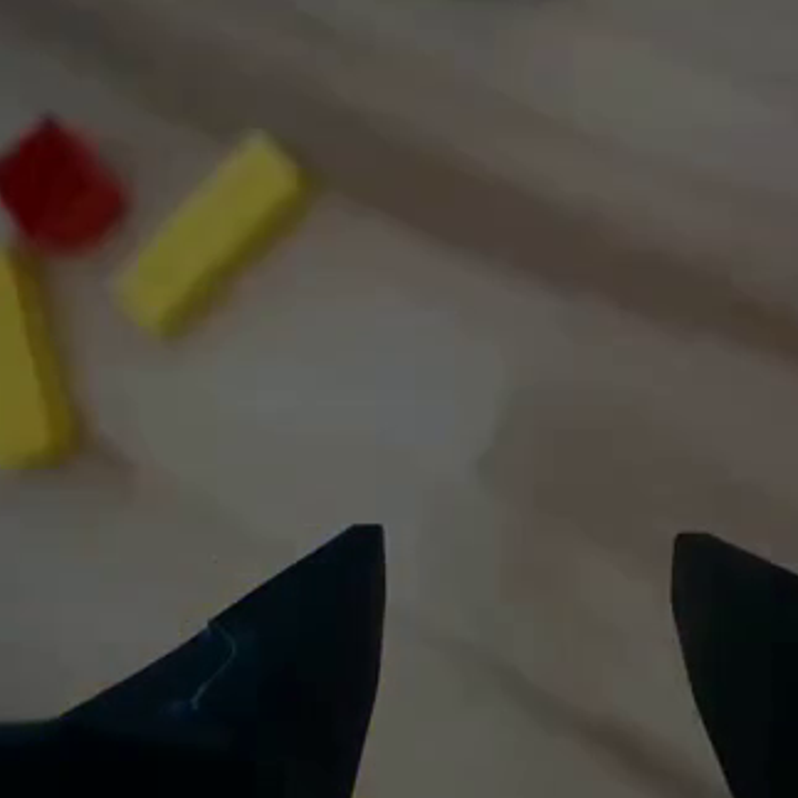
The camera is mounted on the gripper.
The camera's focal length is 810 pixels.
[request] Would sliding the long yellow block seen at (238, 213) leftward in the image start closing the horizontal gap to the small red block seen at (50, 179)?
[reply] Yes.
[request] Sliding the small red block seen at (50, 179) away from the long yellow block seen at (238, 213)? Push it left or right, as the camera sees it?
[reply] Left.
